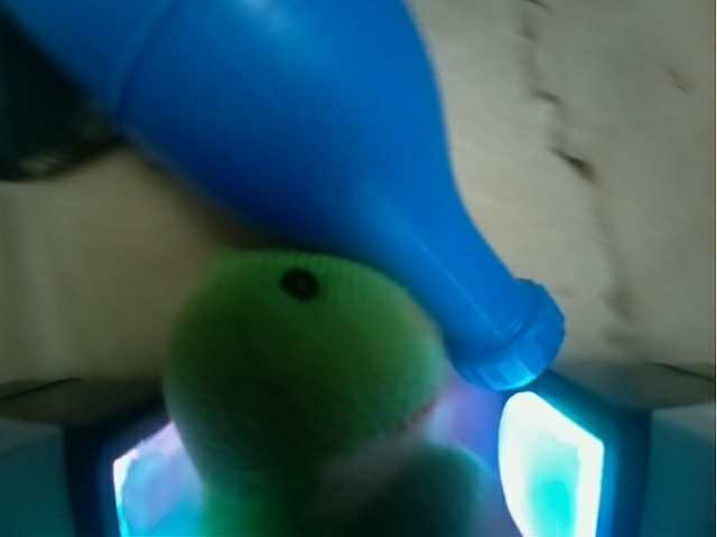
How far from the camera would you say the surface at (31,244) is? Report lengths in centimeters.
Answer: about 6.0 centimeters
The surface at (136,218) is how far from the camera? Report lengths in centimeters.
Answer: about 6.0 centimeters
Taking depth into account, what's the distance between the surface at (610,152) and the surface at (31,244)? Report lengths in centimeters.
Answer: about 9.6 centimeters
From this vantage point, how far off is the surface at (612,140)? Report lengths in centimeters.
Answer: about 5.4 centimeters
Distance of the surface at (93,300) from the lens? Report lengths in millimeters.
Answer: about 60 millimeters
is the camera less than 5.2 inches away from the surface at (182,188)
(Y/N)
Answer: Y
